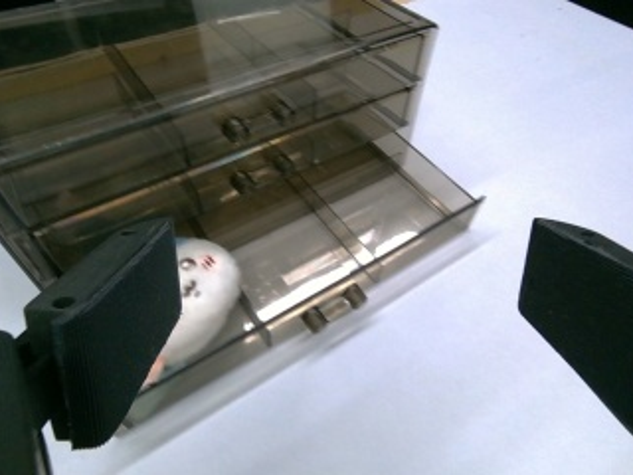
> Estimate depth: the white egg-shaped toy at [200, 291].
Approximately 19.5 cm.
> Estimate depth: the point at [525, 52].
Approximately 43.4 cm.
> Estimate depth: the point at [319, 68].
Approximately 20.7 cm.
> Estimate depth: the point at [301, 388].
Approximately 20.8 cm.
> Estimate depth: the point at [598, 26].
Approximately 48.4 cm.
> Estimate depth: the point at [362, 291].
Approximately 22.5 cm.
